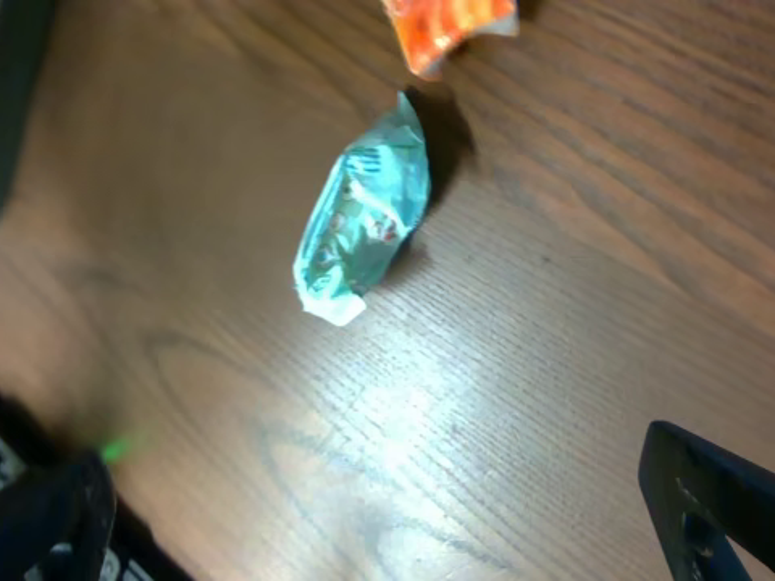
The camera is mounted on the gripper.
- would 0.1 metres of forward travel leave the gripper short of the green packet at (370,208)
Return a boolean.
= true
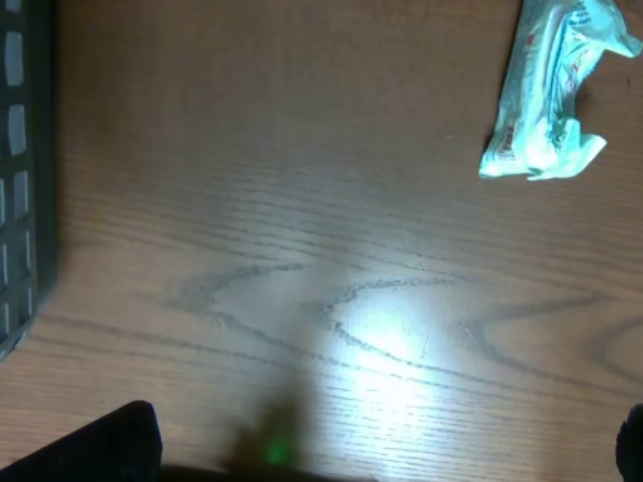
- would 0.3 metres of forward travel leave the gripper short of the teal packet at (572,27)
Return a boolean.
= false
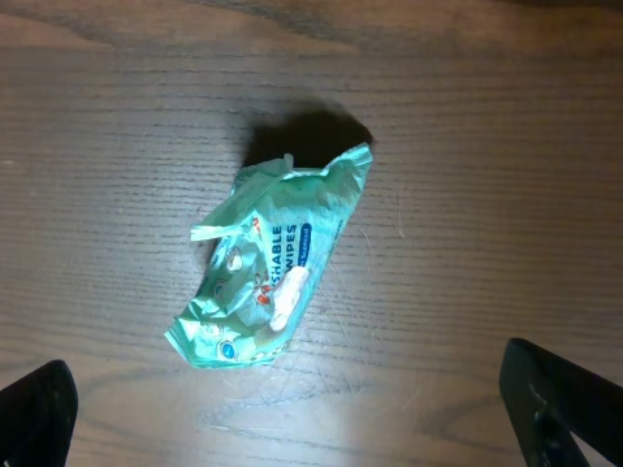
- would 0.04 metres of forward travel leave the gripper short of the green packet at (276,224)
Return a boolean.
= true
